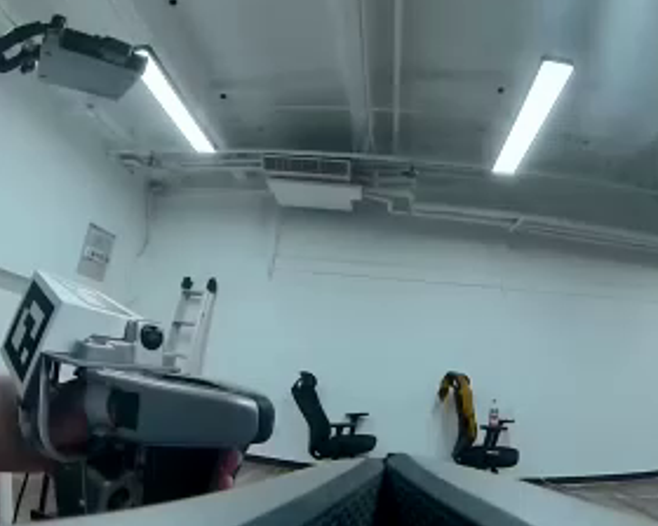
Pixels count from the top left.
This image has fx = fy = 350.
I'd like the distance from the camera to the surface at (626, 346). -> Depth: 3.286 metres.
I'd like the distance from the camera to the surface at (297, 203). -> Depth: 4.206 metres.
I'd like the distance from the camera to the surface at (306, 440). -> Depth: 3.658 metres.
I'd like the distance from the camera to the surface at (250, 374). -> Depth: 3.969 metres.
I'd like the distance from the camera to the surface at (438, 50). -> Depth: 2.735 metres.
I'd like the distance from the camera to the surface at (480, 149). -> Depth: 3.845 metres.
